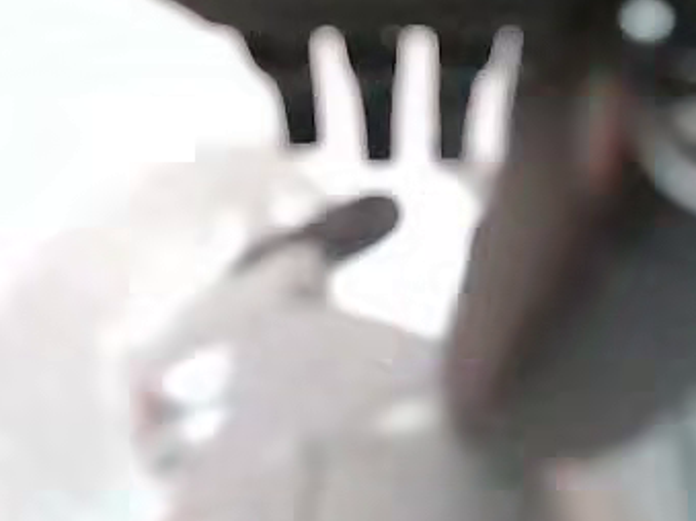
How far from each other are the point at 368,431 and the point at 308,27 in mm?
76

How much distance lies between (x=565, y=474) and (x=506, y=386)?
15mm

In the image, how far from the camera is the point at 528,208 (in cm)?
6.9

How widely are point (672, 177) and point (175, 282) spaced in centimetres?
56.3

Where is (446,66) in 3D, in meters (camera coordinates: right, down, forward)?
(0.021, -0.041, 0.127)

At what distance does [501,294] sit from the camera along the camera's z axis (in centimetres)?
7.7

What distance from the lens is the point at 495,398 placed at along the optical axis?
0.290ft

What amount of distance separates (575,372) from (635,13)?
42mm

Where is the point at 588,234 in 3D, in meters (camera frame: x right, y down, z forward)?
(0.025, -0.003, 0.061)

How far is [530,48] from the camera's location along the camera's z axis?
0.066m

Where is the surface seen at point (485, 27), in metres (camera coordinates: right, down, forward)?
(0.015, -0.026, 0.066)

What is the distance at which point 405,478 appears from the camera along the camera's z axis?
3.86 inches

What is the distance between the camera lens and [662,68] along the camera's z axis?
53 mm

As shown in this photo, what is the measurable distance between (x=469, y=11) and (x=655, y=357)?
0.043 metres

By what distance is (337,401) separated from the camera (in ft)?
0.518

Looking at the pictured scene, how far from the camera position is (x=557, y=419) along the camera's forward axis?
81mm

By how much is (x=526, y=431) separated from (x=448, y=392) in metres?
0.018

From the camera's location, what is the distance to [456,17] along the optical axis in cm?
6.4
